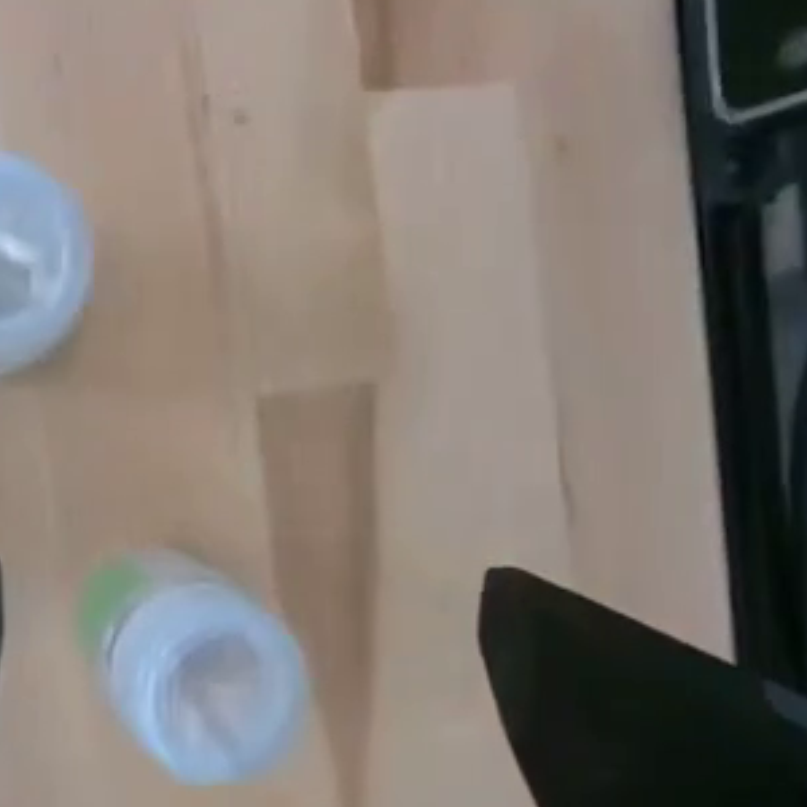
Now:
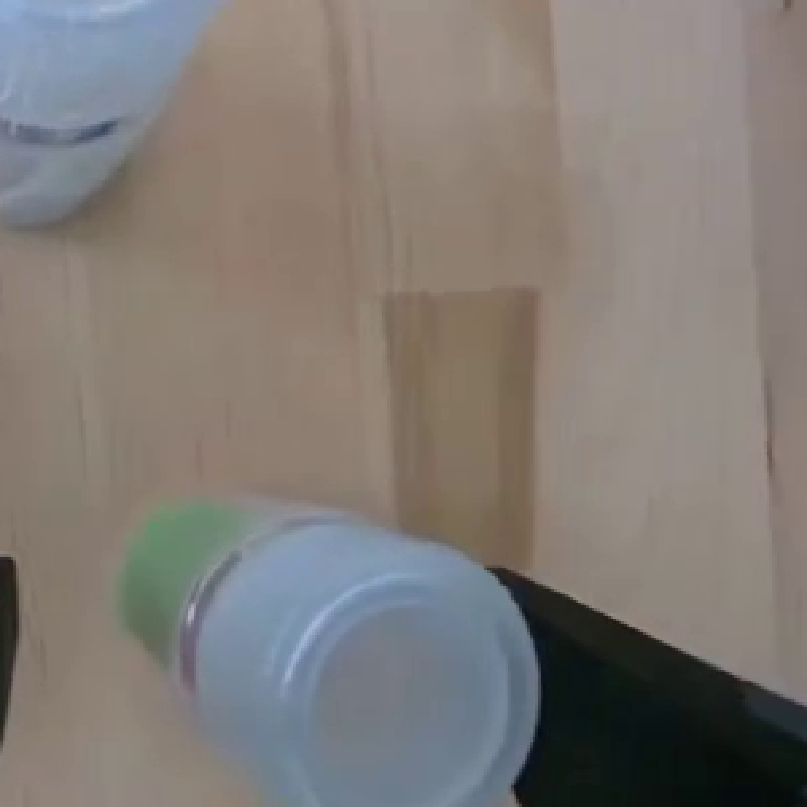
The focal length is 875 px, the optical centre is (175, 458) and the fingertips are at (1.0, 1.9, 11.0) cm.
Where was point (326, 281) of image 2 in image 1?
[213, 390]
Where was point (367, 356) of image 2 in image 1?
[245, 442]
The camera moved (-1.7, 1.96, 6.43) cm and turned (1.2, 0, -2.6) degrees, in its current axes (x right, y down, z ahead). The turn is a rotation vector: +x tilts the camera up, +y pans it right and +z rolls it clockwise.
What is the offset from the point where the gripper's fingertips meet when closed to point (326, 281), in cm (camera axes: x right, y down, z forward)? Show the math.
Match in image 1: (213, 390)
Lens distortion: small
Without the rotation = (213, 390) rotated by (-1.2, 0, 2.6) degrees = (216, 410)
Disparity in y = 410 − 281 = 129 px
Pixels from centre = 410 − 458 = -48 px
Depth = (focal length × move down − pixels from centre × move ahead) ÷ disparity = (875 × 1.96 − (-48) × 6.43) ÷ 129 = (1715 − (-308.64)) ÷ 129 = 2023.64 ÷ 129 = 15.7 cm
Right of the camera = (x − centre x) × depth ÷ focal length = (326 − 175) × 15.7 ÷ 875 = 2.7 cm
Down from the camera = (y − centre y) × depth ÷ focal length = (281 − 458) × 15.7 ÷ 875 = -3.2 cm
Offset = (right, down, depth) − fingertips = (2.7, -3.2, 15.7) − (1.0, 1.9, 11.0) = (1.7, -5.1, 4.7) cm
If I closed now, would that point be between the fingertips? no
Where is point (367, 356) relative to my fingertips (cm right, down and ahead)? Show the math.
Match in image 1: (245, 442)
Lens distortion: small
Without the rotation = (245, 442) rotated by (-1.2, 0, 2.6) degrees = (245, 464)
Disparity in x = 245 − 367 = -122 px
Pixels from centre = 245 − 175 = 70 px
Depth = (focal length × move right − pixels from centre × move ahead) ÷ disparity = (875 × (-1.7) − 70 × 6.43) ÷ (-122) = (-1487.5 − 450.1) ÷ (-122) = -1937.6 ÷ (-122) = 15.9 cm
Right of the camera = (x − centre x) × depth ÷ focal length = (367 − 175) × 15.9 ÷ 875 = 3.5 cm
Down from the camera = (y − centre y) × depth ÷ focal length = (356 − 458) × 15.9 ÷ 875 = -1.9 cm
Offset = (right, down, depth) − fingertips = (3.5, -1.9, 15.9) − (1.0, 1.9, 11.0) = (2.5, -3.8, 4.9) cm
If I closed now, would that point be between the fingertips? no
